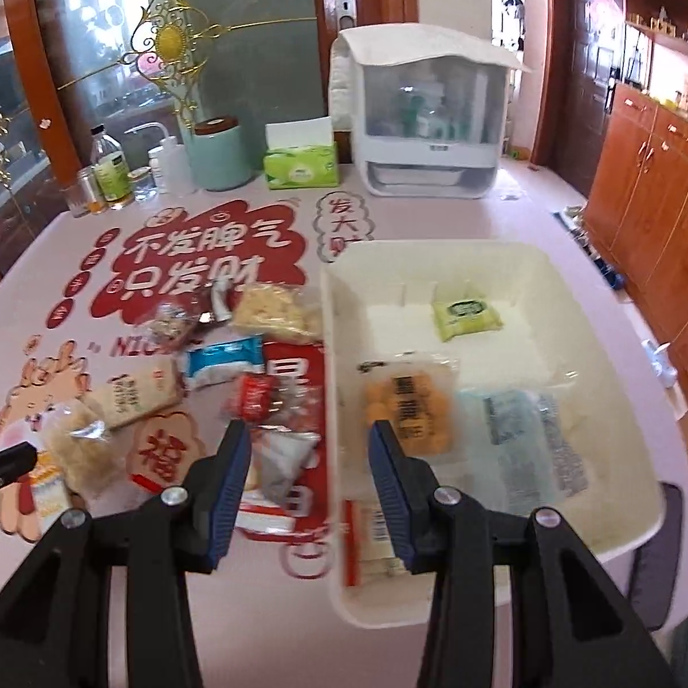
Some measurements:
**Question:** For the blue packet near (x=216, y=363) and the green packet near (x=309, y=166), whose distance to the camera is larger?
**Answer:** The green packet

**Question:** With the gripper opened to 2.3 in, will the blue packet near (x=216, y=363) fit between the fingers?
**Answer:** Yes

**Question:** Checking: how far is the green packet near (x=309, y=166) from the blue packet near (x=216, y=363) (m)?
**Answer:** Approx. 0.410 m

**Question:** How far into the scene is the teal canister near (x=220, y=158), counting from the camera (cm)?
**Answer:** Approx. 58.0 cm

